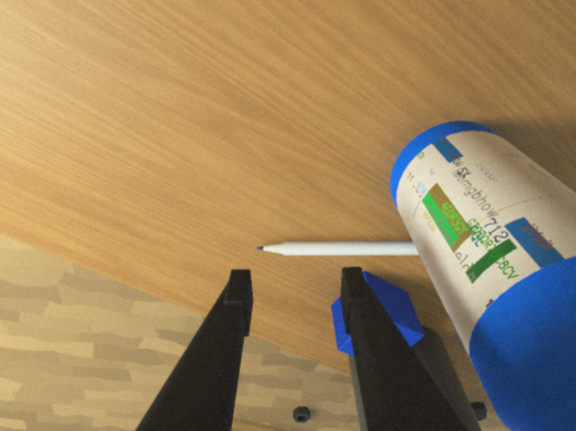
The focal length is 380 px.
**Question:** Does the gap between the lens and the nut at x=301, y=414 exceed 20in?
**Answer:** no

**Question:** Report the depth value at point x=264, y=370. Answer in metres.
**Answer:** 0.297m

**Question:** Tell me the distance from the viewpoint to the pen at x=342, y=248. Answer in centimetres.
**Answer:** 22.3cm

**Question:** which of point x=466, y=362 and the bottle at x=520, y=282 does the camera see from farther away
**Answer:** point x=466, y=362

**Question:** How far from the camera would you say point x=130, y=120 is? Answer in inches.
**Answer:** 7.4in

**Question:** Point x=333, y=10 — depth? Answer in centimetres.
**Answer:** 16.3cm

